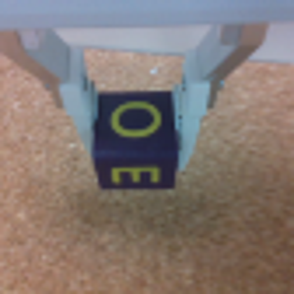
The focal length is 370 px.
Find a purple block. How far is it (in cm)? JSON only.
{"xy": [134, 145], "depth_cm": 16.0}
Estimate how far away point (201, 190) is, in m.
0.243
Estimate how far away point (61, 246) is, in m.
0.223
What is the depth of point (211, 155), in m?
0.258
